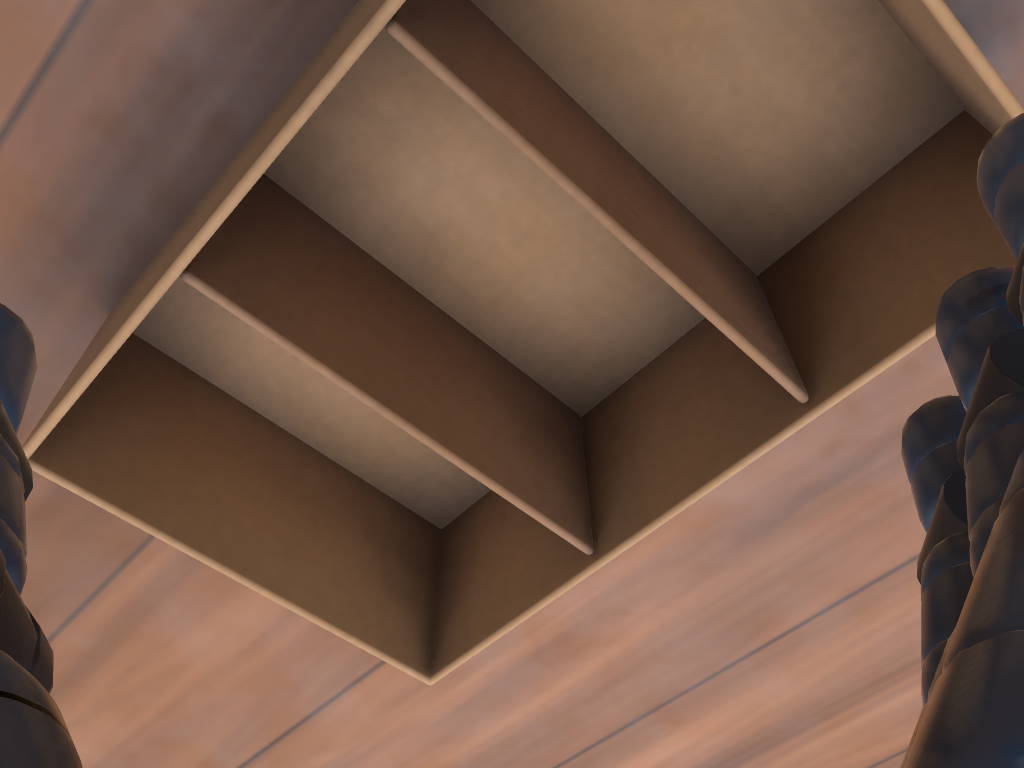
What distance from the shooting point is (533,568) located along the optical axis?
30.2cm

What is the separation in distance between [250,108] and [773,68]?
0.15 metres

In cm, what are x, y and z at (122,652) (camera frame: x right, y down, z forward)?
(-17.8, 12.3, 42.0)

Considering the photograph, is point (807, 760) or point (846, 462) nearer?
point (846, 462)

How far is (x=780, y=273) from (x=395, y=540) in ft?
0.55

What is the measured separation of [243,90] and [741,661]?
0.32 m

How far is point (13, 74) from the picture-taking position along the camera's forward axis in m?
0.26

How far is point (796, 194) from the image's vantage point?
28.3 cm

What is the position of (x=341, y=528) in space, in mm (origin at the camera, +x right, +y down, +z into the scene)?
(-61, 51, 326)

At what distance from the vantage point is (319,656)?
16.61 inches

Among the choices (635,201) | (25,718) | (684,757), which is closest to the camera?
(25,718)

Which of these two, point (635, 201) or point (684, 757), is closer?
point (635, 201)

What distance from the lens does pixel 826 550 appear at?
38.2 cm

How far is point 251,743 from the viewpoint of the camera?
46.3cm

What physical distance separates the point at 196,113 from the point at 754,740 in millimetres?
388

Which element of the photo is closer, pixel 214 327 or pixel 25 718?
pixel 25 718

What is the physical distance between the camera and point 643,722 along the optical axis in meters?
0.45

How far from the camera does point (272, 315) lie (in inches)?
9.31

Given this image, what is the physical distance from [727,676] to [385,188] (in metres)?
0.28

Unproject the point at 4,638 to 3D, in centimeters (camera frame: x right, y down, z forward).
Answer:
(-5.0, 2.5, 9.0)

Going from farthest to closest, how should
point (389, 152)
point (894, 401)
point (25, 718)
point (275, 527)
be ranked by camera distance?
point (894, 401)
point (275, 527)
point (389, 152)
point (25, 718)

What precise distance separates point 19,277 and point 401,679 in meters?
0.24

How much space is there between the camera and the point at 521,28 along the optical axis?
0.25 m
